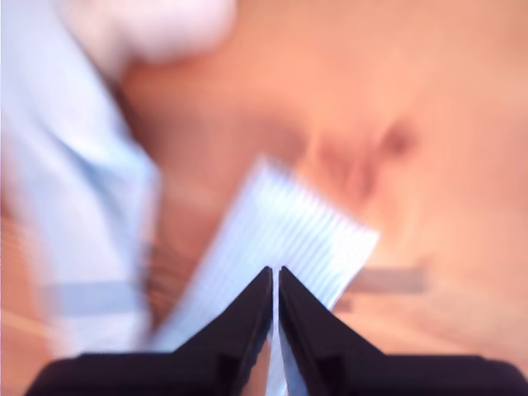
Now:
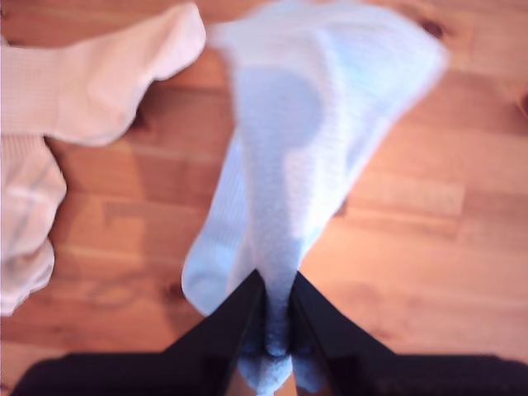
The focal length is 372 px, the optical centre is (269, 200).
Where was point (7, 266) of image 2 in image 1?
out of view
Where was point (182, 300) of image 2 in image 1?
out of view
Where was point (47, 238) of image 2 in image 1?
out of view
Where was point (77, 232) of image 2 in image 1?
out of view
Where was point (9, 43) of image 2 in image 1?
out of view
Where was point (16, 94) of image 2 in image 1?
out of view
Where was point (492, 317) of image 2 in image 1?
out of view
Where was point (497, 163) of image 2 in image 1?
out of view
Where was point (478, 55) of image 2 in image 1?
out of view
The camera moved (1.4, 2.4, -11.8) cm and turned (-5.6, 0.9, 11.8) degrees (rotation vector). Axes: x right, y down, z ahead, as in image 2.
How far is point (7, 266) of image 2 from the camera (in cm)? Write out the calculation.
Same point in image 1: out of view, so can't triangulate
Depth by eye: about 29.1 cm
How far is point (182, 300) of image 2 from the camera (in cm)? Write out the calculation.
Same point in image 1: out of view, so can't triangulate
Depth by eye: about 31.9 cm
